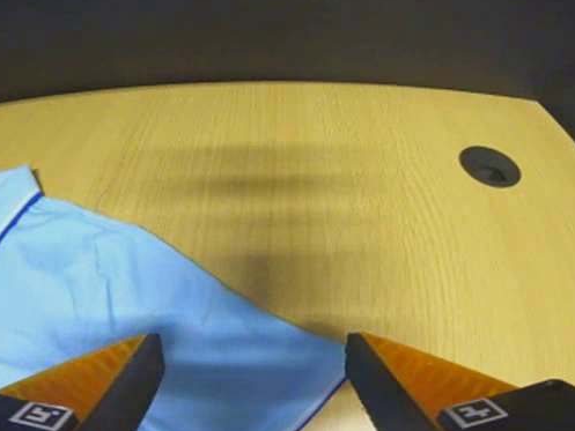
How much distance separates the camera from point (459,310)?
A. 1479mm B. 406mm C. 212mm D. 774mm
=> C. 212mm
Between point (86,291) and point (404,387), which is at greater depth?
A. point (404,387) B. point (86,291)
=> B. point (86,291)
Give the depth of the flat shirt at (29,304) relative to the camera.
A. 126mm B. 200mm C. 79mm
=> B. 200mm
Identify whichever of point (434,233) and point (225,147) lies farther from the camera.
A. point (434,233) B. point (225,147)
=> B. point (225,147)
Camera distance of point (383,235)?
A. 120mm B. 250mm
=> B. 250mm
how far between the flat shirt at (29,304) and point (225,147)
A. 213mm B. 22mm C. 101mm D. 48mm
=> A. 213mm
